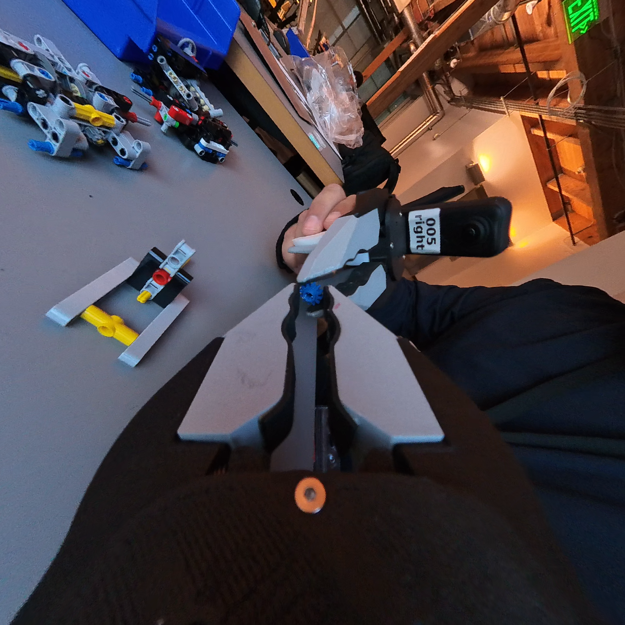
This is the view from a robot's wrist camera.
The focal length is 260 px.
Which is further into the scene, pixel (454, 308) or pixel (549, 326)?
pixel (454, 308)
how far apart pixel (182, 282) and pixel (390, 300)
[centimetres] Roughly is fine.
34
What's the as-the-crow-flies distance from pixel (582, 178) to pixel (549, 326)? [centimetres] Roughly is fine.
564
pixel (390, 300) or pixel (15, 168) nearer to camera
pixel (15, 168)
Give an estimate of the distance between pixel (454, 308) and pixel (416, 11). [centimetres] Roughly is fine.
744
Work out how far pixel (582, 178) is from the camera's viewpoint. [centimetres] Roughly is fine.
394
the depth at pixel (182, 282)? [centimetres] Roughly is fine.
15
